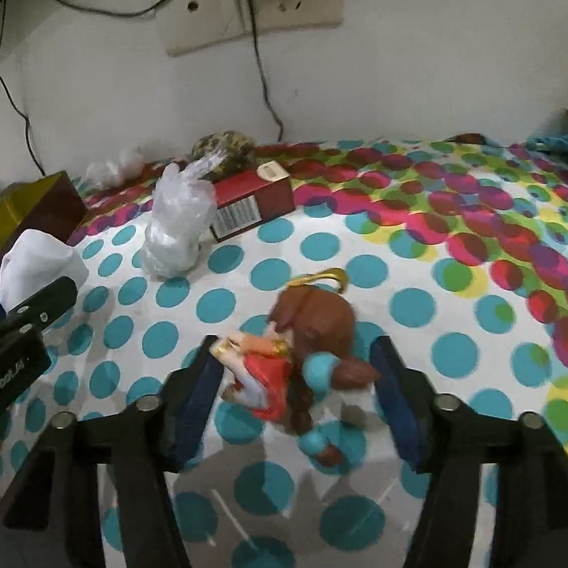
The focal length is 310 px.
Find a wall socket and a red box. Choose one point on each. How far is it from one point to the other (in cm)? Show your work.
Wall socket: pixel (209, 11), depth ≈ 20.4 cm
Red box: pixel (250, 198), depth ≈ 19.8 cm
Offset across the image ≈ 19.1 cm
Depth offset = 20.4 − 19.8 = 0.6 cm
Straight-line distance = √(offset across the image² + depth offset²) = √(19.1² + 0.6²) = 19.1 cm
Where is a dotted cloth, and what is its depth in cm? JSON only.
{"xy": [461, 301], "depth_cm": 14.9}
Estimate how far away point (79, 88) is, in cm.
26.6
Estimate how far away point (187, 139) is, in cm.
31.6
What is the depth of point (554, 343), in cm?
11.8
